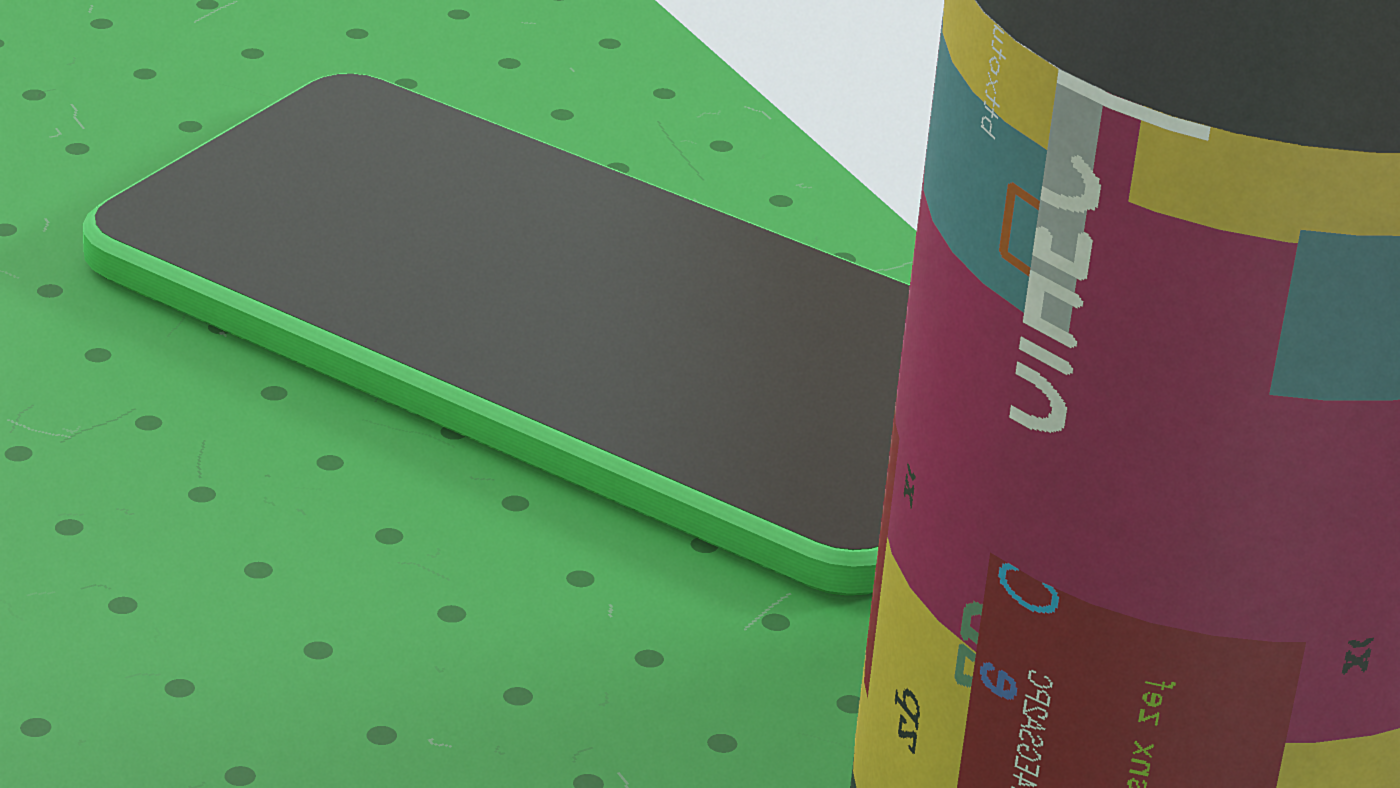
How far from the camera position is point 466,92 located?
65.2 centimetres

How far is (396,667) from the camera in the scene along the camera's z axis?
1.666 feet

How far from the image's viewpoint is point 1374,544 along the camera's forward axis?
1.209 feet

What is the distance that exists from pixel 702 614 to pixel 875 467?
4.0 centimetres

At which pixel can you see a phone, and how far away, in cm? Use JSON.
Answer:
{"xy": [540, 313], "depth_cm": 57.5}

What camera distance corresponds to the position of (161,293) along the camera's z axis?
1.906 ft

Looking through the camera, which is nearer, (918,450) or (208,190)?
(918,450)

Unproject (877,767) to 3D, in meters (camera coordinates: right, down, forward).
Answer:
(0.021, 0.044, 0.419)

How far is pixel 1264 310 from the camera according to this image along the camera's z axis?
0.352m

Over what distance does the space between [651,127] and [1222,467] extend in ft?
0.969

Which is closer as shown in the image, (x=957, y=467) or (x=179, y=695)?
(x=957, y=467)

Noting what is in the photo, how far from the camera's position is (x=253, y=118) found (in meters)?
0.622

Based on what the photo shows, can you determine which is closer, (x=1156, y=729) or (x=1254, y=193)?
(x=1254, y=193)

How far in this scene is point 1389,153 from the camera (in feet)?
1.122

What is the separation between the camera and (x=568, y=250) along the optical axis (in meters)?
0.592

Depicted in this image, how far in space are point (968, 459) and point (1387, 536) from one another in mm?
45

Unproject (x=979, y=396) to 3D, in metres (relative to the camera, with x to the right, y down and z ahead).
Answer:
(0.030, 0.000, 0.378)

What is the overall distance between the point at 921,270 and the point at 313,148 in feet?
0.805
